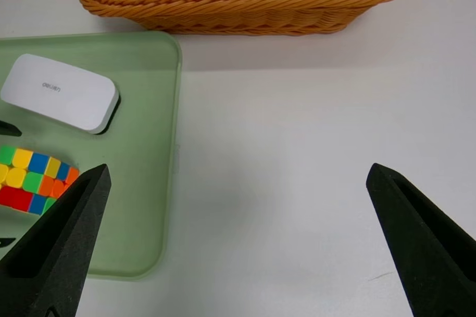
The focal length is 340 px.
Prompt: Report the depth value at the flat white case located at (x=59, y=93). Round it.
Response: Estimated at 35 cm.

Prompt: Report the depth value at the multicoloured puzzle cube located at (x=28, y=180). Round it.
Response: Estimated at 31 cm.

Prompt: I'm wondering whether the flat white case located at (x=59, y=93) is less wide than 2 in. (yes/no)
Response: no

